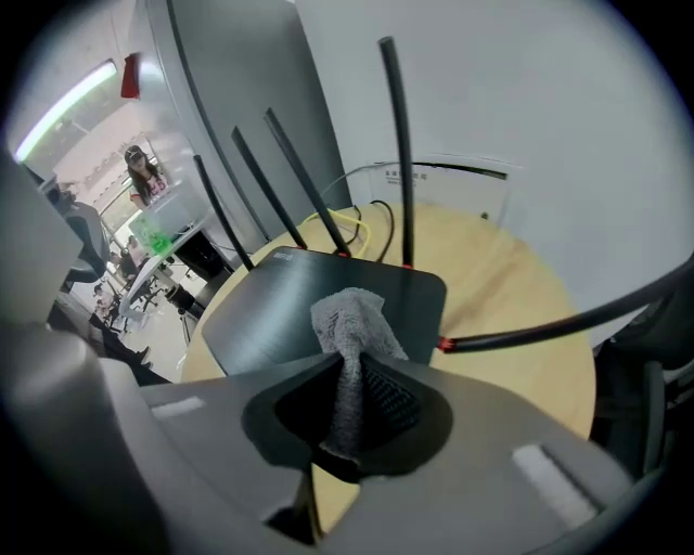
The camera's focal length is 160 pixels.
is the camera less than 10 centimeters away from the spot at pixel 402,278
no
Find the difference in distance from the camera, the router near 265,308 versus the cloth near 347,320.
about 5.4 centimeters
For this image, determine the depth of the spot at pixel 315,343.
about 12.8 centimeters
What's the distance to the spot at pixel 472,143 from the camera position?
about 19.9 centimeters
